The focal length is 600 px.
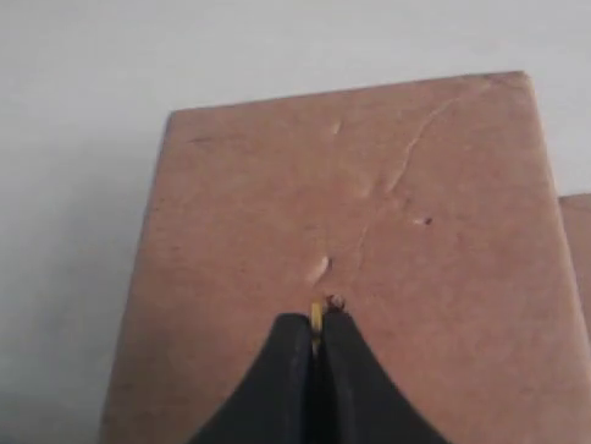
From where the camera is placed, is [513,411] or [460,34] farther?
[460,34]

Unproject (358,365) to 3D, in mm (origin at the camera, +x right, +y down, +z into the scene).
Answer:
(10, 22, 95)

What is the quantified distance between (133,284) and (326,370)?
112 millimetres

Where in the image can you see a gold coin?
(315, 316)

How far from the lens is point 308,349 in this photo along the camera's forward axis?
101mm

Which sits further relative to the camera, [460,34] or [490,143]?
[460,34]

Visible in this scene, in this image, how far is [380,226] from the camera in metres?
0.183

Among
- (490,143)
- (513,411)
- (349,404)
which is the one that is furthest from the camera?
(490,143)

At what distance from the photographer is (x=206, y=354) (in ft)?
0.574

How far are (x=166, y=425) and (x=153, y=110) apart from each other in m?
0.252

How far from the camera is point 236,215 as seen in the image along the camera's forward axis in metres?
0.198

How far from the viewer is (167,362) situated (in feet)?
0.579

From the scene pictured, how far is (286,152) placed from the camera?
0.207 meters

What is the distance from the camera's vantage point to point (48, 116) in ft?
1.310

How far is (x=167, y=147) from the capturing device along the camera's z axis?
222 mm

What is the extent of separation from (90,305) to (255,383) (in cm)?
25.6

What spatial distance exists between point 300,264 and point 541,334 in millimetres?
69

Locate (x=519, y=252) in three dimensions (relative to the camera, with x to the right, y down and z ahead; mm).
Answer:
(64, 9, 171)
